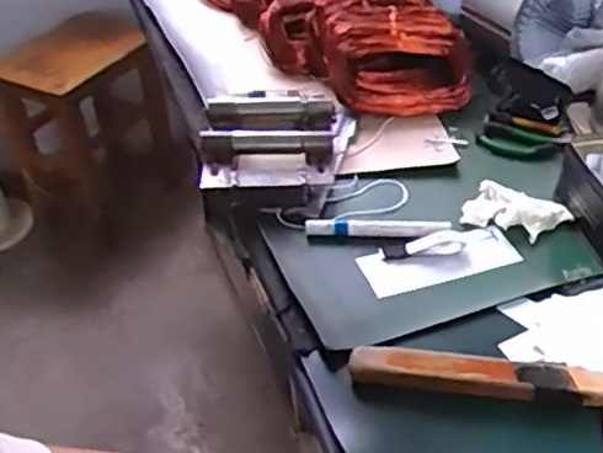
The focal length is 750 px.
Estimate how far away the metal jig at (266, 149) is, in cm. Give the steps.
Opposite edges: (198, 135), (352, 135)
Actual size ≈ 16.8 cm
Apparent size = 352 − 198 = 154 px
Distance from the camera = focal length × actual size ÷ apparent size = 750 × 16.8 ÷ 154 = 81.8 cm
